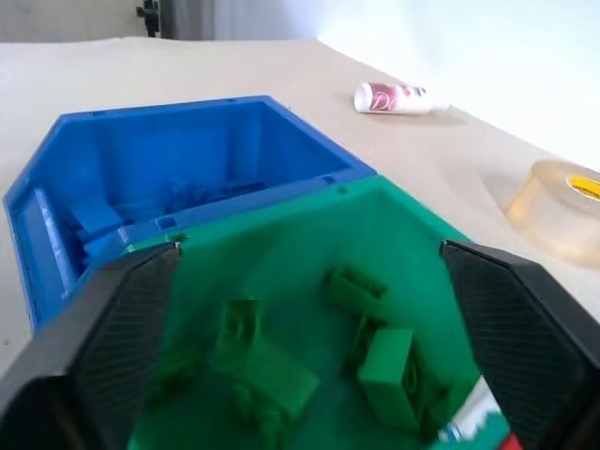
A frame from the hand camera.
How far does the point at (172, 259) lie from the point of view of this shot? The depth is 0.09 m.
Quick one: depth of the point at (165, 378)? It's about 0.17 m away.
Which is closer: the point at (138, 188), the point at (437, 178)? The point at (138, 188) is closer.
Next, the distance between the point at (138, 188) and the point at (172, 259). The distance is about 0.19 m.
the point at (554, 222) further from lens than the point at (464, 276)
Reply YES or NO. YES
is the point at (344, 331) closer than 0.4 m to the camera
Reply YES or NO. YES
